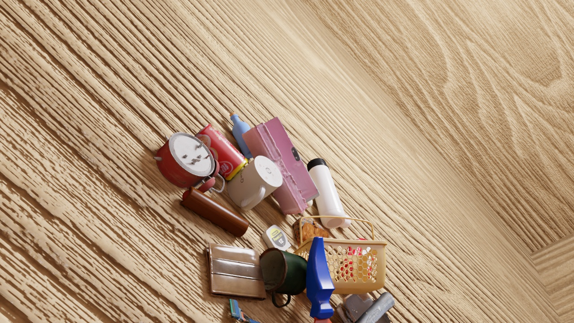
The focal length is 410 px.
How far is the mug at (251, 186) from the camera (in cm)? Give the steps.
Edges: (232, 200), (276, 165)
Physical size across the view ≈ 12.6 cm
Apparent size = √((276 - 232)² + (200 - 165)²) = 56 px
Depth = focal length × physical size / apparent size = 410 × 12.6 / 56 = 92.2 cm
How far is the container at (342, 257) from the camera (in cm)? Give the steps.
Edges: (295, 253), (385, 253)
Physical size across the view ≈ 20.2 cm
Apparent size = 385 - 295 = 90 px
Depth = focal length × physical size / apparent size = 410 × 20.2 / 90 = 92.0 cm
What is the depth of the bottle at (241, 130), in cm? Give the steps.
Edges: (231, 113), (249, 159)
Physical size across the view ≈ 12.8 cm
Apparent size = √((249 - 231)² + (159 - 113)²) = 49 px
Depth = focal length × physical size / apparent size = 410 × 12.8 / 49 = 107.1 cm
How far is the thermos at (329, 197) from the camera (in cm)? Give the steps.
Edges: (316, 158), (336, 228)
Physical size across the view ≈ 21.3 cm
Apparent size = √((336 - 316)² + (228 - 158)²) = 73 px
Depth = focal length × physical size / apparent size = 410 × 21.3 / 73 = 119.6 cm
